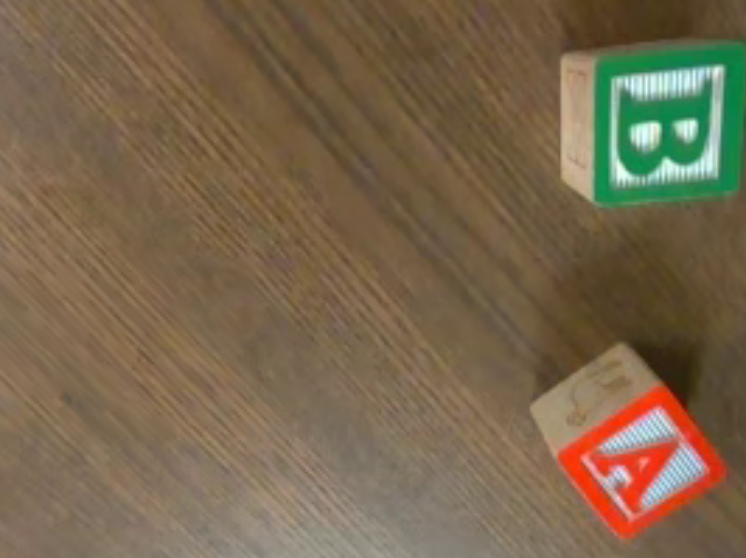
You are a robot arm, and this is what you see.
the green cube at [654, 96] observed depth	18.3 centimetres.
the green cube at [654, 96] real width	3.7 centimetres.
